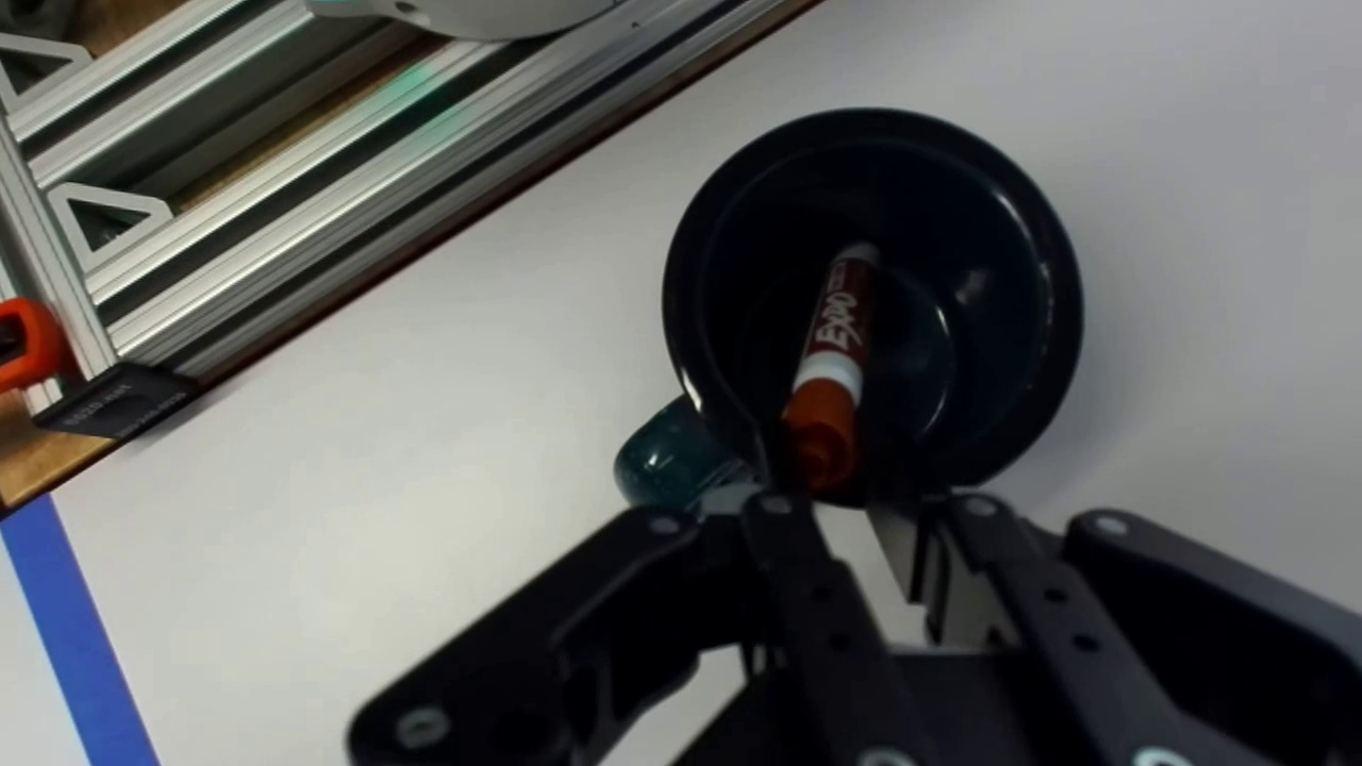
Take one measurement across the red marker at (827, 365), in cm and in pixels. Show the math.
Real size ≈ 1.6 cm
Edge pixels: (801, 362), (863, 369)
Apparent size = sqrt((863 - 801)^2 + (369 - 362)^2) = 62 px
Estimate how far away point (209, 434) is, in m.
0.30
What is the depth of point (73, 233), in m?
0.28
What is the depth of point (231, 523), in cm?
29.6
